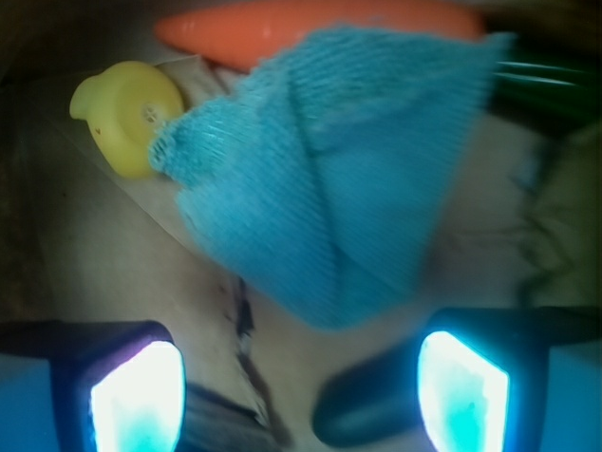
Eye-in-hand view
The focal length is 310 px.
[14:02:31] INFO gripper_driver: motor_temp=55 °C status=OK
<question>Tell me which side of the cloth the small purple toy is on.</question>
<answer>Left side, but the toy is yellow.</answer>
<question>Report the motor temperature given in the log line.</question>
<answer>The motor temperature is 55 °C.</answer>
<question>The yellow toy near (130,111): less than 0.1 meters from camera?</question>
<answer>Yes.</answer>
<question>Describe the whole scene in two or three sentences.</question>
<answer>A crumpled blue cloth lies in the middle of a brownish surface, partly covering a long orange object shaped like a carrot. A small yellow toy sits to the left of the cloth, and dark, smooth objects are partly visible at the right and bottom. Two brightly lit gripper fingers show at the bottom corners.</answer>
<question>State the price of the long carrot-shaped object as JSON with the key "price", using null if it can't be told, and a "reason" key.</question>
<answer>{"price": null, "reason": "The price can't be told from the photo."}</answer>
